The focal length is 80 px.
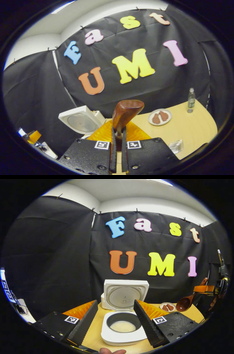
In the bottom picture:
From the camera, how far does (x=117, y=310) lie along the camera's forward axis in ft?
1.337

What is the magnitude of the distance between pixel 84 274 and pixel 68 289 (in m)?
0.279

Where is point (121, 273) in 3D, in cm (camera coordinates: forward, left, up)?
(87.9, -5.1, -9.3)

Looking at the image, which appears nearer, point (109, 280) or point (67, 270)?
point (109, 280)

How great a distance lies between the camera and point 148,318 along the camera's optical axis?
0.233ft

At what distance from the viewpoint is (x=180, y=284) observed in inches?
26.57

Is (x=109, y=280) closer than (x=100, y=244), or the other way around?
(x=109, y=280)

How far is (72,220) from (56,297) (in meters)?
0.926

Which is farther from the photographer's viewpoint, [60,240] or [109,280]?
[60,240]

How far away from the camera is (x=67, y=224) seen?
0.568m

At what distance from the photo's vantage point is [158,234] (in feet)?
2.584

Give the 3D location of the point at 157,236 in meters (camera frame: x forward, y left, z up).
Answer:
(0.792, -0.501, 0.431)

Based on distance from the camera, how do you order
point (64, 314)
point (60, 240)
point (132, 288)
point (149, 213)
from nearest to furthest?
1. point (64, 314)
2. point (132, 288)
3. point (60, 240)
4. point (149, 213)

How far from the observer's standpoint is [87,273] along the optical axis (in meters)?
0.890

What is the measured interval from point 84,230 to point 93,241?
0.698 ft

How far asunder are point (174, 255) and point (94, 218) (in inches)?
49.06

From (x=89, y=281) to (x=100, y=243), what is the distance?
1.864 feet

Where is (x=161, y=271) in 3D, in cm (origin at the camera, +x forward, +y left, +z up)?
(78.0, -50.9, -6.6)

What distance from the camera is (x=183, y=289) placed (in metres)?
0.651

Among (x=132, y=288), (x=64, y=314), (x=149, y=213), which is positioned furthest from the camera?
(x=149, y=213)

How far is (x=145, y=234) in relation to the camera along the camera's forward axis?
2.707 feet

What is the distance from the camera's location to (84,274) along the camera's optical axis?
84.2 centimetres
